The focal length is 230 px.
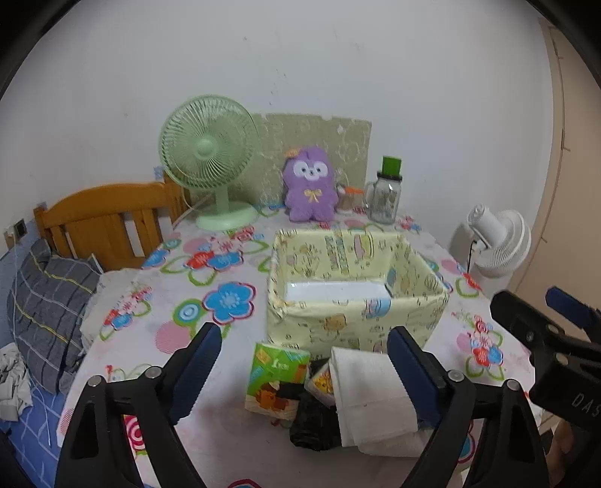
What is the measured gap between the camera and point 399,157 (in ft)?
2.136

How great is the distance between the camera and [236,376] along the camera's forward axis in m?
0.237

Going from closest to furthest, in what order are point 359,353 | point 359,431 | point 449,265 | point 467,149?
point 359,431 < point 359,353 < point 449,265 < point 467,149

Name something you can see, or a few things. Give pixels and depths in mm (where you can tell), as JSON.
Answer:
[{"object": "wooden headboard", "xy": [105, 222], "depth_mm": 630}, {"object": "open yellow cartoon-print box", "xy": [357, 319], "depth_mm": 214}, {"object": "grey pillow", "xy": [49, 315]}, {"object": "green tissue pack", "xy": [276, 379], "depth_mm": 196}, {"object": "small yellow packet", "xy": [321, 383], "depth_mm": 179}, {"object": "green lid", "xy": [392, 166], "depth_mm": 537}]

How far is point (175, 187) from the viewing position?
600mm

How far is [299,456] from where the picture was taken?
163 mm

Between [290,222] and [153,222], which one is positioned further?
[153,222]

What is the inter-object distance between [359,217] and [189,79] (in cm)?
67.3

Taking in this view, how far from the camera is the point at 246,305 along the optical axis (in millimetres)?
339

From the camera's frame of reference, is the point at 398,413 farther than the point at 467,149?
No

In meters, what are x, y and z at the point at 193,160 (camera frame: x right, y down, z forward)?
(-0.225, -0.211, 0.404)

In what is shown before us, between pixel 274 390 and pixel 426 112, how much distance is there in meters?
0.837

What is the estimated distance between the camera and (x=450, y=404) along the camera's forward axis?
5.2cm

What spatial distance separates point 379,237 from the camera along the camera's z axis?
13.33 inches

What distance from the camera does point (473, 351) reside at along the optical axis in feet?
0.844

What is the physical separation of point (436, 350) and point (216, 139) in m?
0.532

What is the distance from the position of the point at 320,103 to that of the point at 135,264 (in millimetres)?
869

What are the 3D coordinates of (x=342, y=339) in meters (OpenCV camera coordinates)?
(0.042, 0.080, 0.231)
